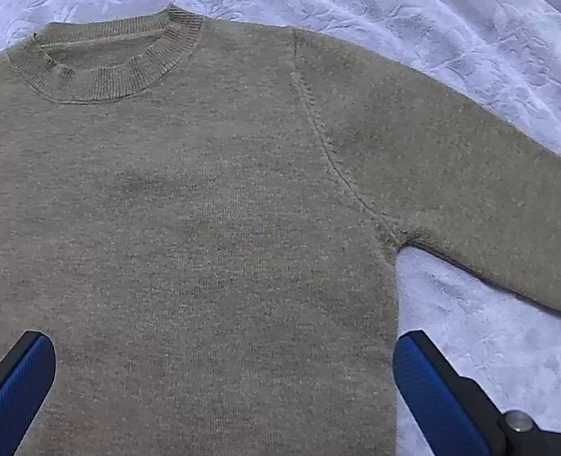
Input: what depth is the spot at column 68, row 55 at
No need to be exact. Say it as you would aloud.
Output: twelve inches
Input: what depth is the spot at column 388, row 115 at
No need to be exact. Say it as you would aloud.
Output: eleven inches
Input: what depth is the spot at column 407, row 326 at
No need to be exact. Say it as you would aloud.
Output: ten inches
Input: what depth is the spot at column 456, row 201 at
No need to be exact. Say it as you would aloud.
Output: eleven inches
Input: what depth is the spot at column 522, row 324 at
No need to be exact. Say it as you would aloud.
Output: ten inches
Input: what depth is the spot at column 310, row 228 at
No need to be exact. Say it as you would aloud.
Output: ten inches
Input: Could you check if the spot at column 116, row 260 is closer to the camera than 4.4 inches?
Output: no
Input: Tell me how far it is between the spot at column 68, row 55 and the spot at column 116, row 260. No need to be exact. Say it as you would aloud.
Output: eight inches
